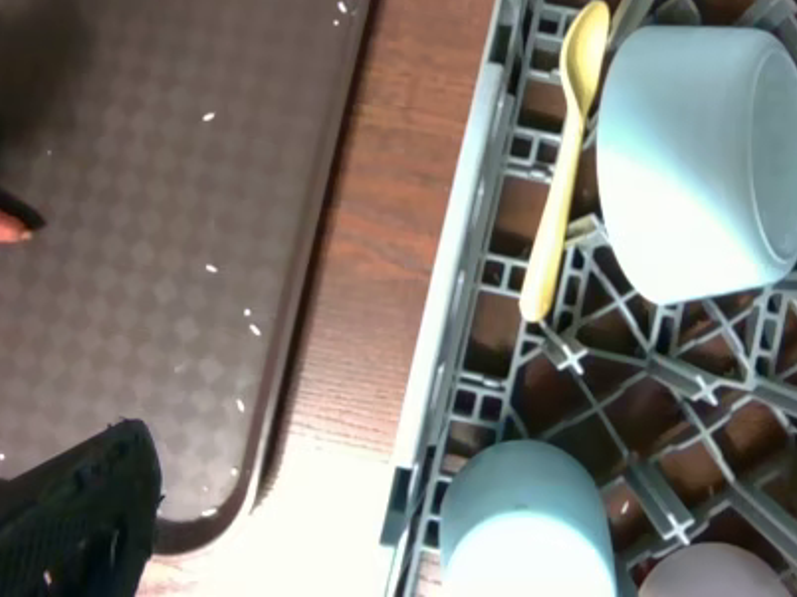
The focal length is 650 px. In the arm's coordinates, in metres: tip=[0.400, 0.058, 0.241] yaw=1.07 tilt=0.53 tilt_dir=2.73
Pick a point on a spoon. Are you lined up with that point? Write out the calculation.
Spoon: pixel (583, 44)
Going straight down, the gripper lands at: (488, 351)
Offset right in the image ≈ 0.046 m
Offset up in the image ≈ 0.151 m
Image right, in the arm's axes = (cos(yaw), sin(yaw)) = (cos(1.07), sin(1.07)) = (0.480, 0.877)
Image up, in the arm's axes = (-sin(yaw), cos(yaw)) = (-0.877, 0.480)
Move = offset right × image right + offset up × image up = 0.046 × (0.480, 0.877) + 0.151 × (-0.877, 0.480) = (-0.110, 0.113) m
Target = tip + move = (0.400, 0.058) + (-0.110, 0.113) = (0.290, 0.171) m
Distance to move = √((-0.110)² + 0.113²) = 0.158 m
Lined up (within 0.02 m)? 0.158 ≥ 0.02, so no
